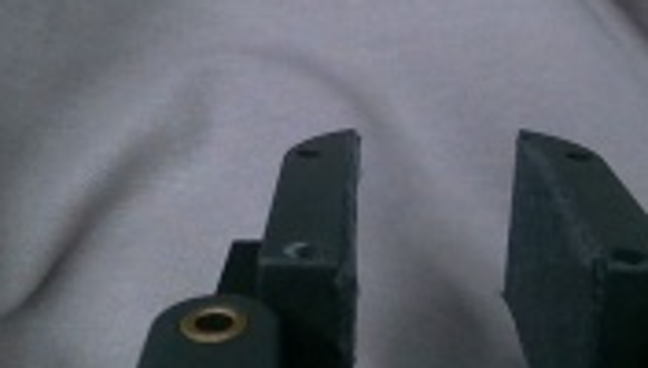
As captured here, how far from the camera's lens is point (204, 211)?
0.180 m

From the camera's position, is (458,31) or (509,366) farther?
(458,31)

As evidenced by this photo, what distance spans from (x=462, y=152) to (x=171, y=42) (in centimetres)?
7.7

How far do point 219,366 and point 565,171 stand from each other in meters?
0.048

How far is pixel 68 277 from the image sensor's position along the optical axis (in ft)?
0.599

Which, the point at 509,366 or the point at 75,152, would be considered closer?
the point at 509,366

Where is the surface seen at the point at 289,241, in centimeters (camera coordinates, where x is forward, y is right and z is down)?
(7.7, -0.3, 0.5)

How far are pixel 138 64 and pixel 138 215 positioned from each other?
0.038 m

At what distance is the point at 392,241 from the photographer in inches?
6.64

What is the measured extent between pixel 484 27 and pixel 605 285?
0.114 m

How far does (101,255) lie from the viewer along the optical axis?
0.182 metres

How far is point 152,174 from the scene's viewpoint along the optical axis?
0.186 m

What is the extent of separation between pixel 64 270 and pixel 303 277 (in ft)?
0.406

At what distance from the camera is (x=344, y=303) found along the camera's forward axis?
0.075 metres

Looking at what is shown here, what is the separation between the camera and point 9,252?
182 millimetres

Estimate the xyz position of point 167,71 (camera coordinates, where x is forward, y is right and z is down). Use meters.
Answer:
(0.193, -0.037, -0.027)

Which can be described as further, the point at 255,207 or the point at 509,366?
the point at 255,207

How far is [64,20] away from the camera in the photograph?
192 mm

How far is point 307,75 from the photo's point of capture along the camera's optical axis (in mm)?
187

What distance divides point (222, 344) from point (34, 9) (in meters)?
0.146

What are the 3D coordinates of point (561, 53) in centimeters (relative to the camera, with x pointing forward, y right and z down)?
(17.1, 5.2, -2.9)
